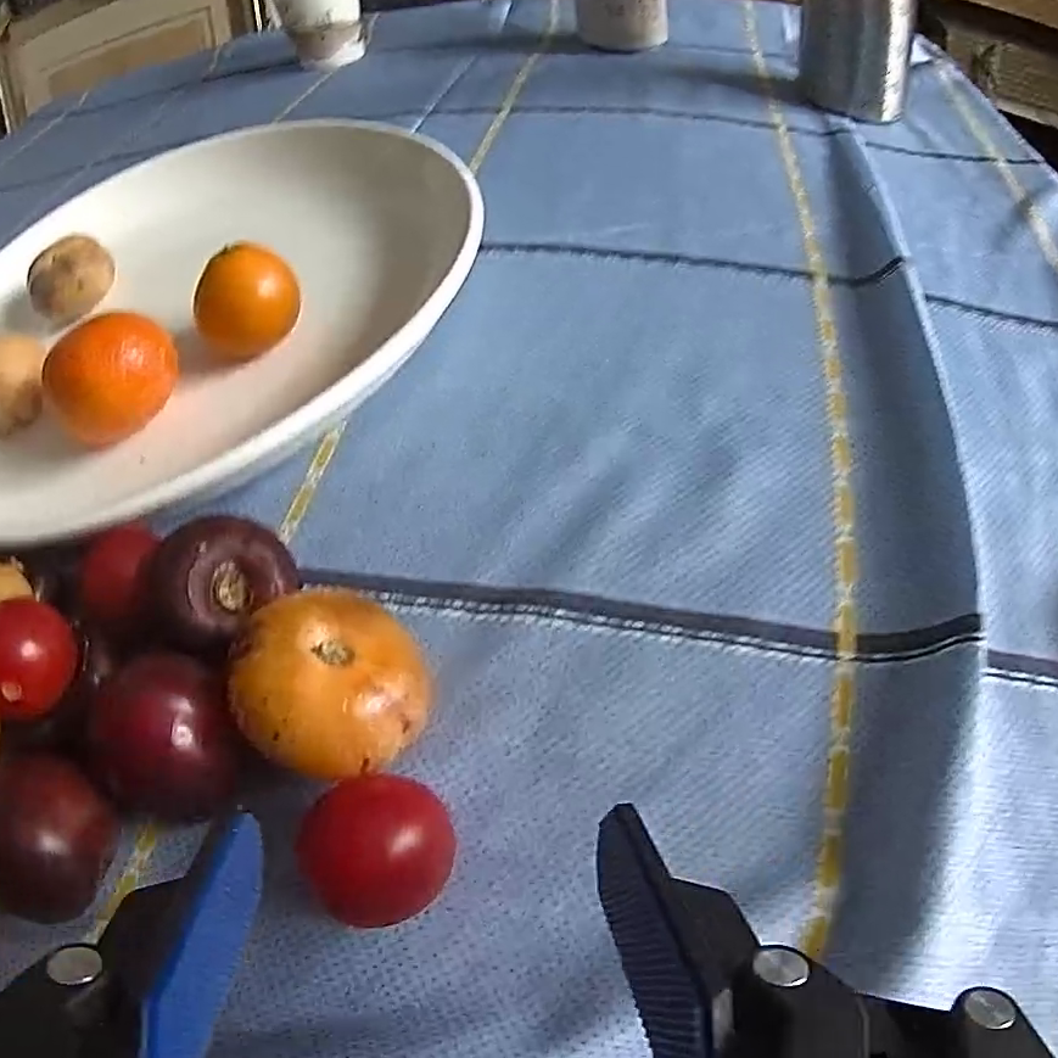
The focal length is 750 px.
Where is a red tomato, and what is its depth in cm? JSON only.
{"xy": [376, 843], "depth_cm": 13.9}
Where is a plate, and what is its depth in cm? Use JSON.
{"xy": [369, 211], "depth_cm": 28.5}
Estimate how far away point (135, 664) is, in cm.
16.3
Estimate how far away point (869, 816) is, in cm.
14.4
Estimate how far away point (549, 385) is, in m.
0.231
